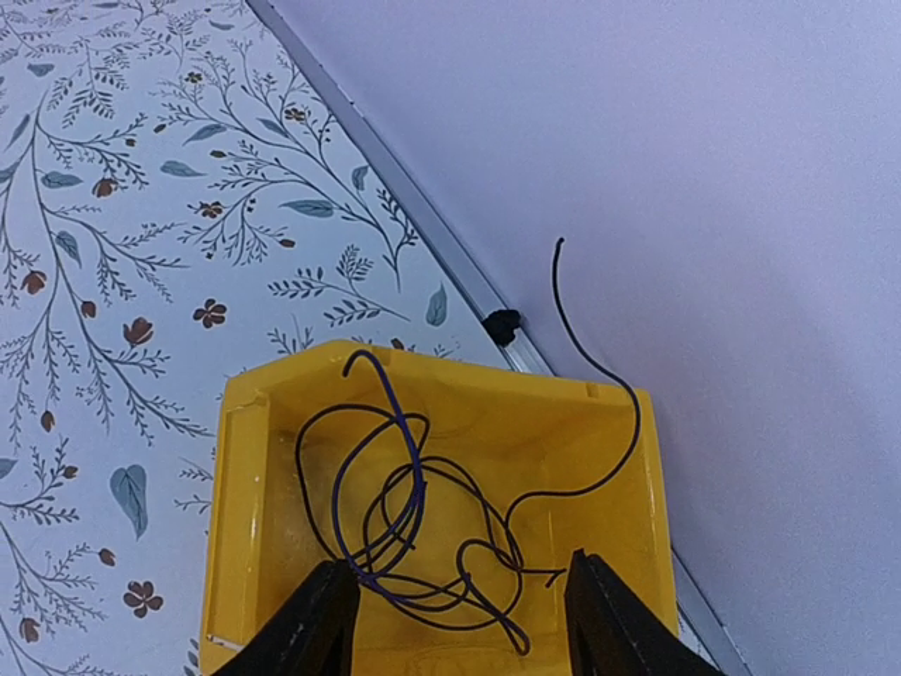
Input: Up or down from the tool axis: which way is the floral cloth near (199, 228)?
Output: up
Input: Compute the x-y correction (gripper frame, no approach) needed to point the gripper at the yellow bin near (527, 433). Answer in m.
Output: right: 0.033 metres; down: 0.043 metres
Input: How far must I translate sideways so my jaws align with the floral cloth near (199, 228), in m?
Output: left: 0.145 metres
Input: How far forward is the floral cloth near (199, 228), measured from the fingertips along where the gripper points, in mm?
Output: 185 millimetres
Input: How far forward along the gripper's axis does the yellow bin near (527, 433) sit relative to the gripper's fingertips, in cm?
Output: 11.0 centimetres
